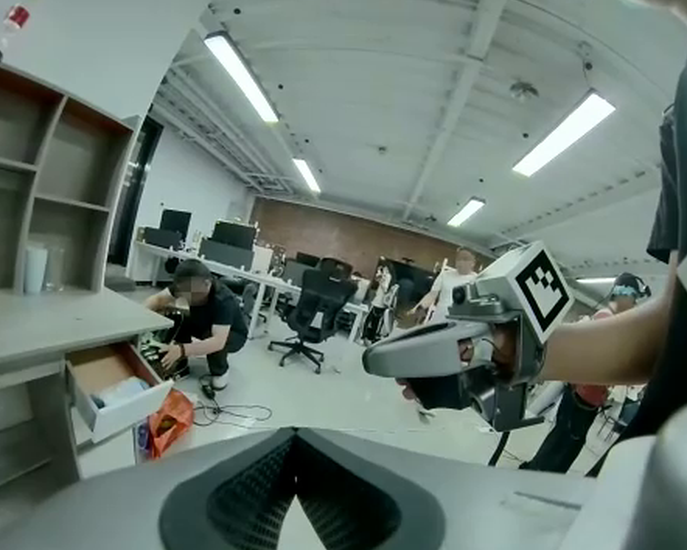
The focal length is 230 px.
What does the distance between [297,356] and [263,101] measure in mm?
2736

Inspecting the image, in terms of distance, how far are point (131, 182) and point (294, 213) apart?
128.10 inches

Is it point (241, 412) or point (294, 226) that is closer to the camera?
point (241, 412)

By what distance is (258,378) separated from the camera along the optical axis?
5.689 ft

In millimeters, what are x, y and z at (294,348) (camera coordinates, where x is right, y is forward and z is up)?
(-526, 2449, -811)

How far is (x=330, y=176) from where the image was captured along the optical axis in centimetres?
453.1

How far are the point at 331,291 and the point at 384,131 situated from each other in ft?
7.157

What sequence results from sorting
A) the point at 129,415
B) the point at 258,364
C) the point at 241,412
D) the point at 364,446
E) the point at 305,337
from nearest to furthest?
the point at 364,446 < the point at 129,415 < the point at 241,412 < the point at 258,364 < the point at 305,337

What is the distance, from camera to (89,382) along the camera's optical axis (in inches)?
11.77

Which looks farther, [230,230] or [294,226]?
[294,226]

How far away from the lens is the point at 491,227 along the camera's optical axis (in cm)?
455.0

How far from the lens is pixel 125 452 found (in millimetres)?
402

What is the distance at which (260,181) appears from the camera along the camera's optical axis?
16.378ft

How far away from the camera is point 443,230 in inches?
201.17

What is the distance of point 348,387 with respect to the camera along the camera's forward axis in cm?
215.2

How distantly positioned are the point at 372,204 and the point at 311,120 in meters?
2.445

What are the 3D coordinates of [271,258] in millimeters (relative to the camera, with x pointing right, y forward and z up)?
(-847, 2709, 209)

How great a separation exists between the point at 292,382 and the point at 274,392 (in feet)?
0.911

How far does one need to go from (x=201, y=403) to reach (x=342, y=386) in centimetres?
137.4

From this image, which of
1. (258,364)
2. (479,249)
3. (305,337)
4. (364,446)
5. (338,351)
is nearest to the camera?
(364,446)

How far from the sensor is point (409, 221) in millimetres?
5119

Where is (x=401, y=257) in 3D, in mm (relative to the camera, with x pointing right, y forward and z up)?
(1215, 4999, 382)

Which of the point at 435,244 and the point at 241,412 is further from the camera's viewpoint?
the point at 435,244
